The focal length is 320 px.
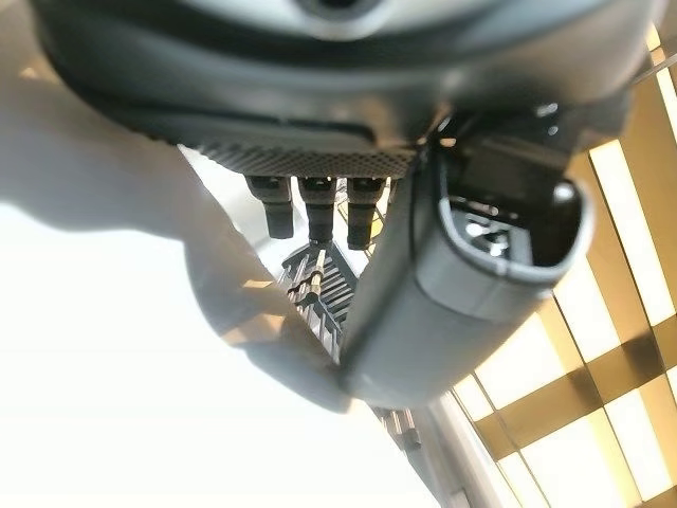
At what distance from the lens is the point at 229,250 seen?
0.277ft

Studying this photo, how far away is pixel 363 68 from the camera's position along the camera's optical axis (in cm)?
4.9

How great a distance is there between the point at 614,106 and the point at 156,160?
0.098 meters

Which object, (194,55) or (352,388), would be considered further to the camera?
(352,388)

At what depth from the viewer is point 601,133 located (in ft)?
0.199

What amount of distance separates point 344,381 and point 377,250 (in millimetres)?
40

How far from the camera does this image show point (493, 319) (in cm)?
6.1

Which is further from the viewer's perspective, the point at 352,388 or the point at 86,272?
the point at 352,388

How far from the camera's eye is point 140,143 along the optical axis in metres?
0.078

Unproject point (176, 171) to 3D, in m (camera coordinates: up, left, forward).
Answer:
(0.024, 0.045, 0.082)

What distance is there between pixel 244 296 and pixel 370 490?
0.198 feet

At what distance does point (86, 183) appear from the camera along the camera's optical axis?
0.063m

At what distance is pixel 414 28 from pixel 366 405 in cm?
8.8

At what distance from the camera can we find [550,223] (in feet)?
0.197

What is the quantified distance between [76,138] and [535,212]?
8.0 centimetres

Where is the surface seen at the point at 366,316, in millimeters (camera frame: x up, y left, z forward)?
(-12, -3, 75)

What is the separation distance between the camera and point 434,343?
68mm

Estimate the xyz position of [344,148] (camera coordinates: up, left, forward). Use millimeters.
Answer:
(24, 2, 65)

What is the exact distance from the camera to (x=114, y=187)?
66mm

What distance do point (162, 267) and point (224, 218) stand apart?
0.105 ft
